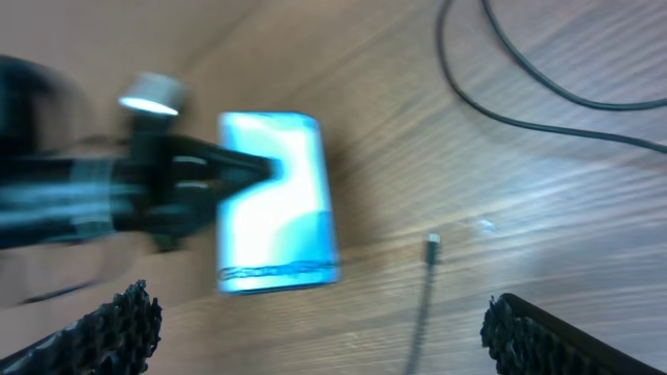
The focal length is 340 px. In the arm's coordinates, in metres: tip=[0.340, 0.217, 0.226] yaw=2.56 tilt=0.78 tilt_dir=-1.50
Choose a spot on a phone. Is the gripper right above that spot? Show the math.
Phone: pixel (276, 232)
Where the gripper would land: (469, 265)
Gap right in the picture ≈ -0.112 m
Gap up in the picture ≈ 0.025 m
Picture right, in the arm's axes = (cos(yaw), sin(yaw)) = (cos(2.56), sin(2.56)) = (-0.836, 0.549)
Picture up, in the arm's axes = (-sin(yaw), cos(yaw)) = (-0.549, -0.836)
Move = gap right × picture right + gap up × picture up = -0.112 × (-0.836, 0.549) + 0.025 × (-0.549, -0.836) = (0.080, -0.082) m
New position = tip + move = (0.340, 0.217) + (0.080, -0.082) = (0.420, 0.135) m
Length of the move = √(0.080² + (-0.082)²) = 0.115 m
Lined up (within 0.02 m)? 0.115 ≥ 0.02, so no
